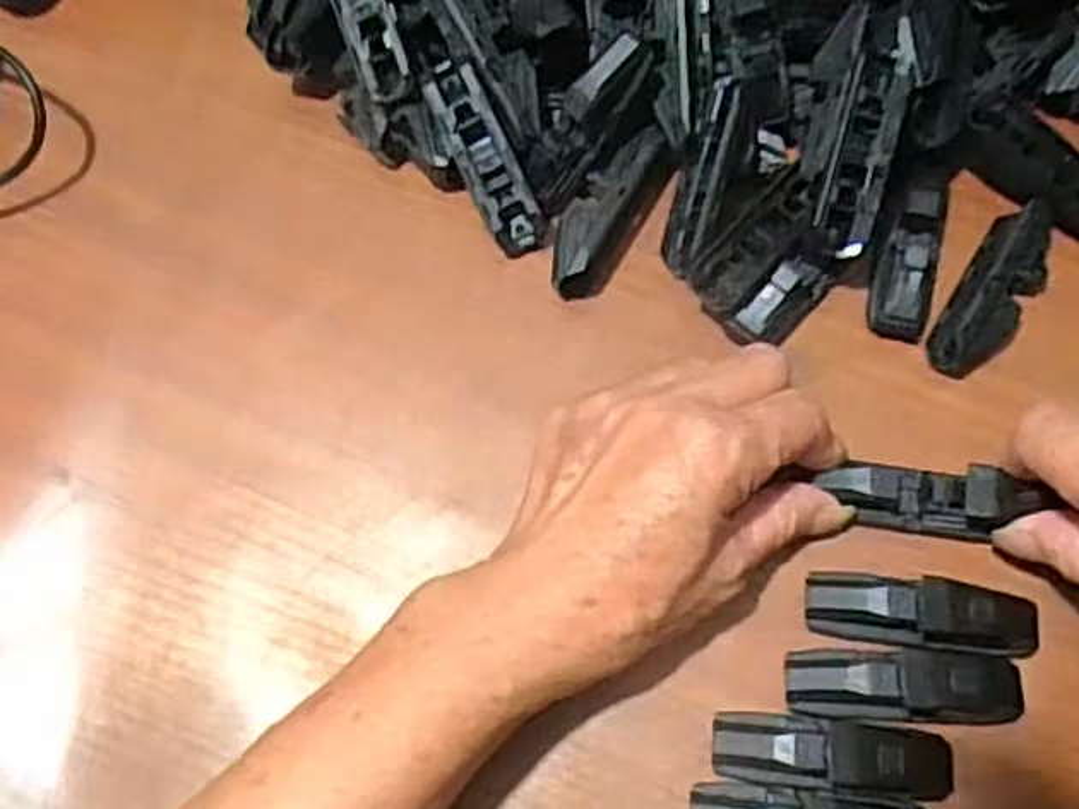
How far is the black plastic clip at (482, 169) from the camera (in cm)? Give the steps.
Edge pixels: (438, 63), (530, 252)
True size ≈ 7.9 cm
Apparent size = sqrt((530 - 438)^2 + (252 - 63)^2) = 210 px
Focal length ≈ 1030 px
Distance = focal length * true size / apparent size = 1030 * 7.9 / 210 = 38.7 cm
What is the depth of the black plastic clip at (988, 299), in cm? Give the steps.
Edge pixels: (1043, 201), (944, 375)
True size ≈ 7.2 cm
Apparent size = sqrt((1043 - 944)^2 + (375 - 201)^2) = 200 px
Distance = focal length * true size / apparent size = 1030 * 7.2 / 200 = 37.1 cm
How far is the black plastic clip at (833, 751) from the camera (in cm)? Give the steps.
Edge pixels: (712, 741), (953, 770)
True size ≈ 7.7 cm
Apparent size = sqrt((953 - 712)^2 + (770 - 741)^2) = 243 px
Distance = focal length * true size / apparent size = 1030 * 7.7 / 243 = 32.6 cm
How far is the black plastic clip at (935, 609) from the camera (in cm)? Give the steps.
Edge pixels: (804, 599), (1037, 624)
True size ≈ 7.7 cm
Apparent size = sqrt((1037 - 804)^2 + (624 - 599)^2) = 234 px
Distance = focal length * true size / apparent size = 1030 * 7.7 / 234 = 33.9 cm
